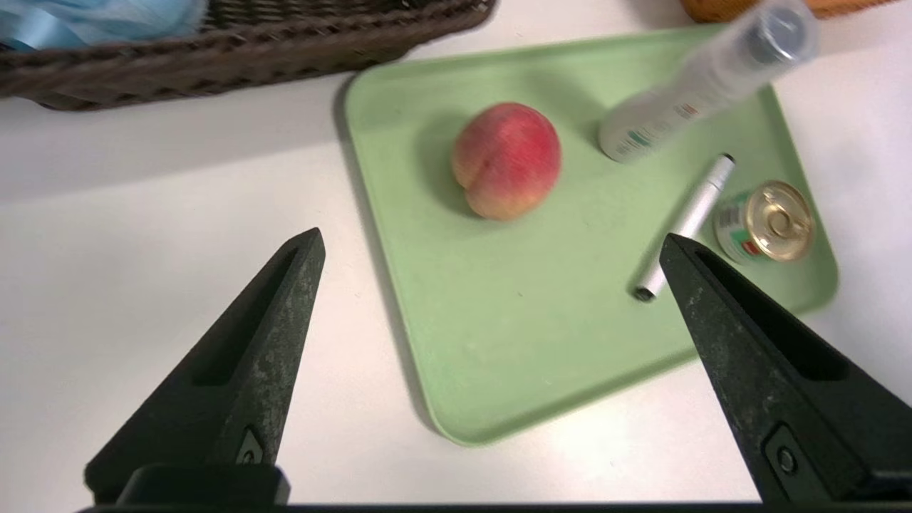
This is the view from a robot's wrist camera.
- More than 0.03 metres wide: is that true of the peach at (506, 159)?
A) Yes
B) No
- A) Yes
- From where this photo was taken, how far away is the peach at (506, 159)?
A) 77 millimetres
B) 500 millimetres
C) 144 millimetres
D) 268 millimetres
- D) 268 millimetres
